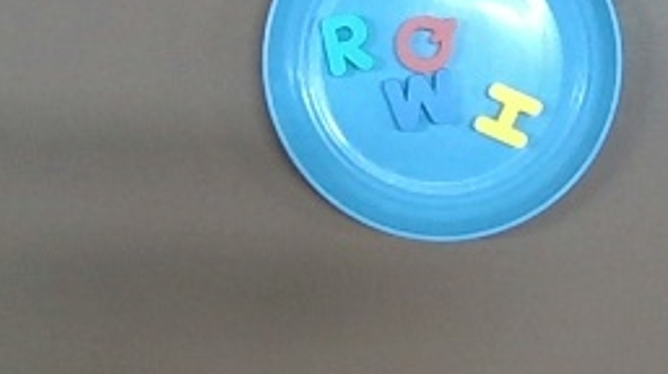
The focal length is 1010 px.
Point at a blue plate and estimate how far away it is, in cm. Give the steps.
Position in the image: (445, 32)
Edges: (263, 62), (619, 62)
Size in the image = 619 - 263 = 356 px
Real size: about 19.6 cm
Depth = focal length * real size / size in the image = 1010 * 19.6 / 356 = 55.6 cm
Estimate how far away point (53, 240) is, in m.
0.595
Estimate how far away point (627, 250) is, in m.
0.578
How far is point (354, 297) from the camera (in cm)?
58.9
